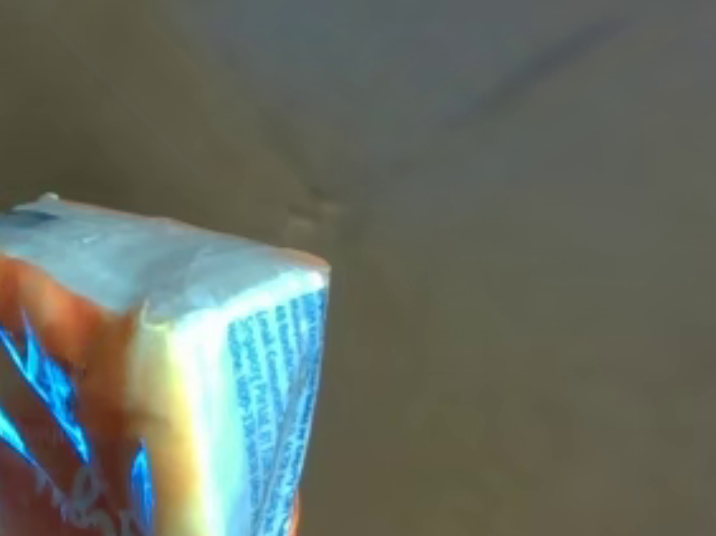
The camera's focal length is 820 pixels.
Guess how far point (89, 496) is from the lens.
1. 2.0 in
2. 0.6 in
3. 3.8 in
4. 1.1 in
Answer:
3. 3.8 in
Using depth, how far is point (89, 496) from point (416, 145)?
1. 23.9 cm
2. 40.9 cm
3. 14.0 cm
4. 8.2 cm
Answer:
3. 14.0 cm
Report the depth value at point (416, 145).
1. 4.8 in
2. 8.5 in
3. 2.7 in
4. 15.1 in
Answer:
2. 8.5 in
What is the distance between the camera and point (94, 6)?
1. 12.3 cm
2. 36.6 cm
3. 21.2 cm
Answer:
3. 21.2 cm
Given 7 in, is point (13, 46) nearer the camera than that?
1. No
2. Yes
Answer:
1. No
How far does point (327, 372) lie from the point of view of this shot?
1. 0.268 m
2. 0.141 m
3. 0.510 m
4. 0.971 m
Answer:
1. 0.268 m
